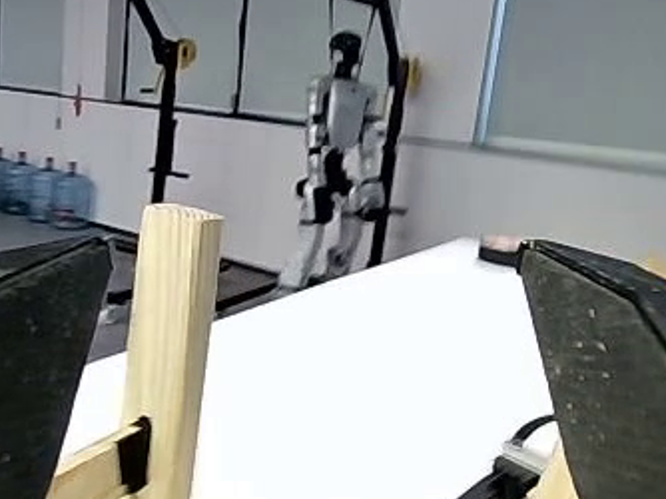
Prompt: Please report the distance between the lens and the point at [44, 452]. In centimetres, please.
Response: Maybe 8.0 centimetres.

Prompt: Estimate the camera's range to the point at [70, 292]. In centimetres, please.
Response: 8.6 centimetres or so.

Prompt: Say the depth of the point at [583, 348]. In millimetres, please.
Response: Somewhere near 80 millimetres.

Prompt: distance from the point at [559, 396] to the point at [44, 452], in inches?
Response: Straight line: 2.7 inches.

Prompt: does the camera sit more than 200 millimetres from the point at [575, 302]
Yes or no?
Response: No

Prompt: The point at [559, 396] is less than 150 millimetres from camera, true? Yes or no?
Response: Yes

